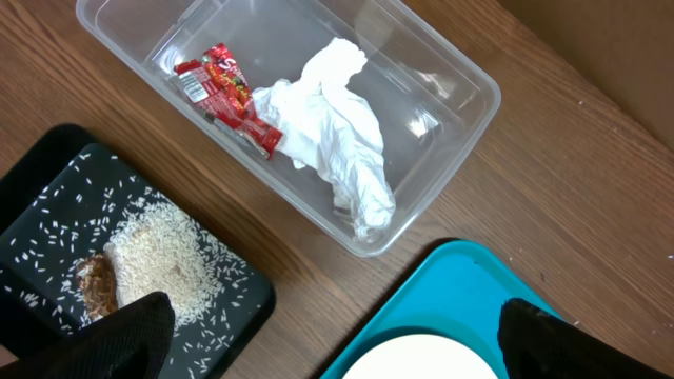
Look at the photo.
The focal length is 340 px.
The range from the camera to point (181,344) is 341 mm.
The range from the camera to point (112,83) is 365 mm.
The range from the camera to point (159,359) is 89 mm.
